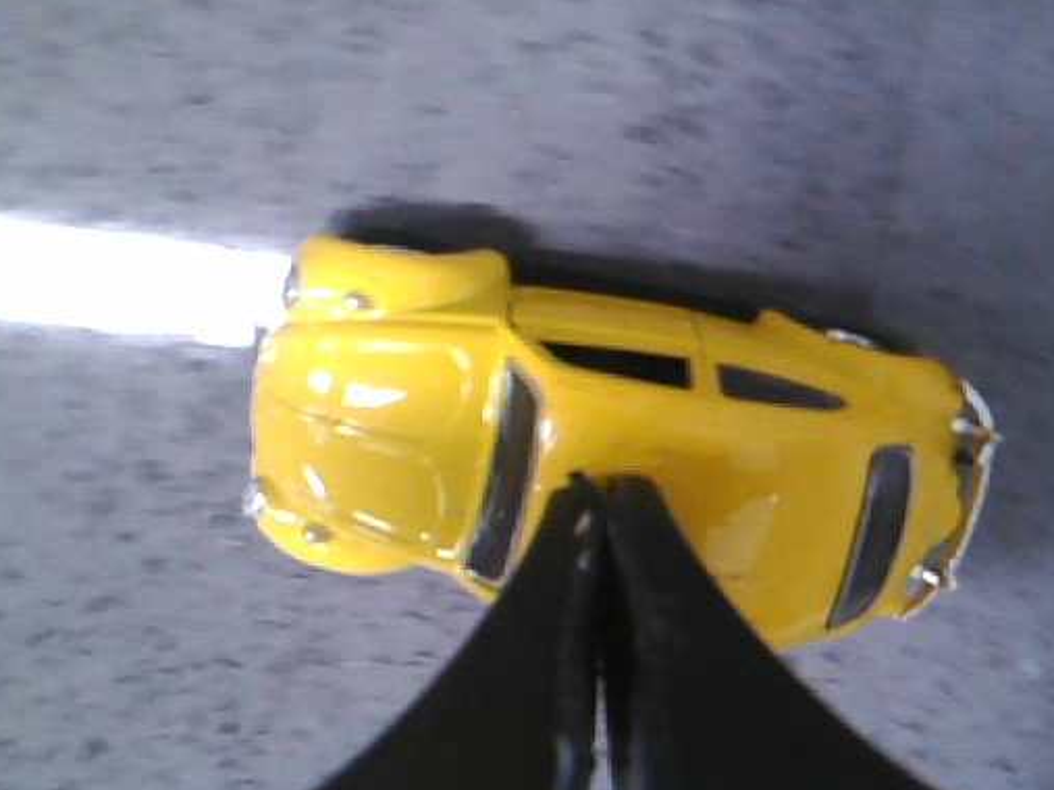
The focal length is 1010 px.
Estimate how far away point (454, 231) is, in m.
0.150
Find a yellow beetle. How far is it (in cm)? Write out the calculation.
Location: (429, 391)
Edges: (254, 381), (978, 511)
Size in the image = sqrt((978 - 254)^2 + (511 - 381)^2) = 736 px
Physical size ≈ 9.9 cm
Depth = focal length * physical size / size in the image = 1010 * 9.9 / 736 = 13.6 cm
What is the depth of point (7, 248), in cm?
14.4
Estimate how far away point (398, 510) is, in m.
0.127
